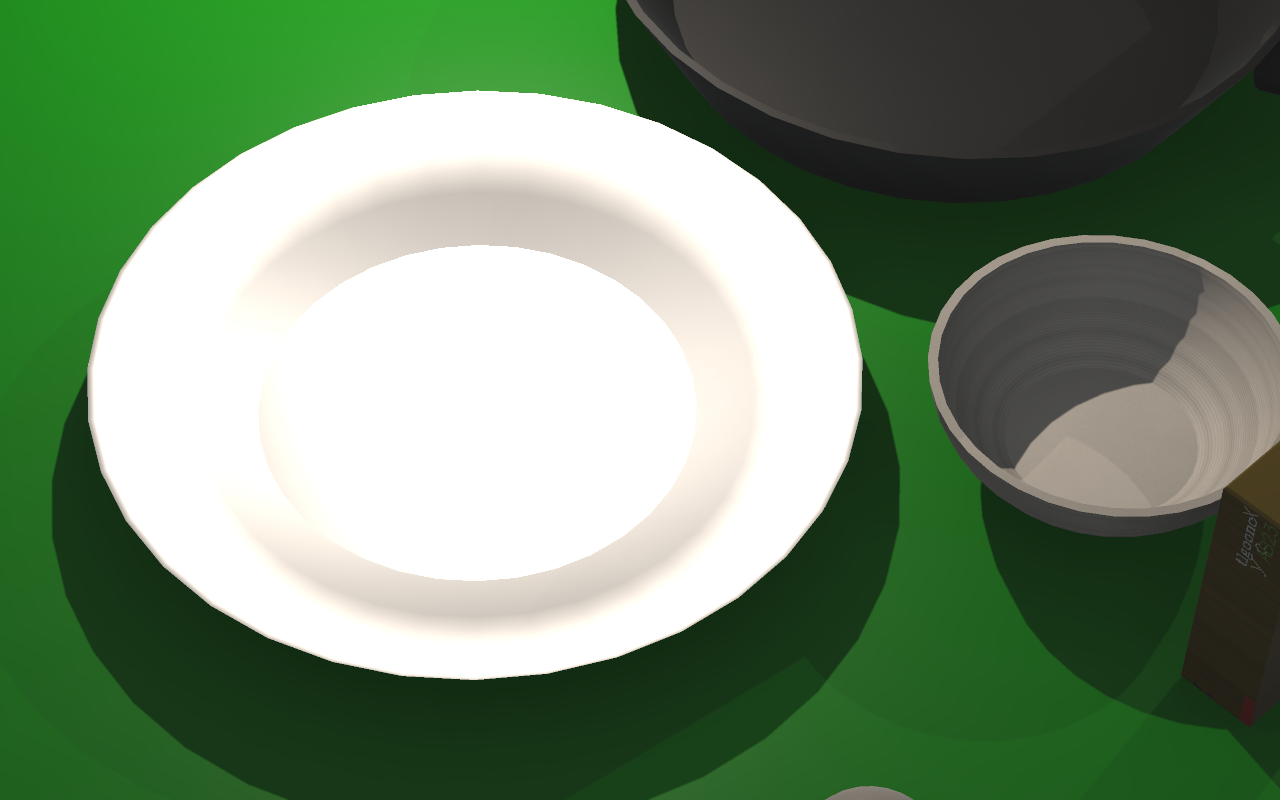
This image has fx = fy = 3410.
the depth at the surface at (135, 288)?
1: 49.7cm
2: 11.2cm
3: 104.6cm
4: 23.6cm
Answer: 3
What's the z-distance of the plate at (474, 385) from the camera?
1: 45.1cm
2: 104.6cm
3: 68.7cm
Answer: 2
How long would a straight line from the bowl at (1107, 382) to the plate at (474, 385) be?
1: 12.6cm
2: 30.1cm
3: 19.5cm
Answer: 3
What's the z-distance of the bowl at (1107, 382) from the camera?
1: 105.0cm
2: 55.2cm
Answer: 1
Depth reading at the surface at (370, 14)?
1: 115.8cm
2: 74.1cm
Answer: 1
Tell me how far it is between the surface at (246, 256) and the surface at (135, 288).
1: 0.6cm
2: 1.1cm
3: 2.1cm
4: 4.0cm
Answer: 4
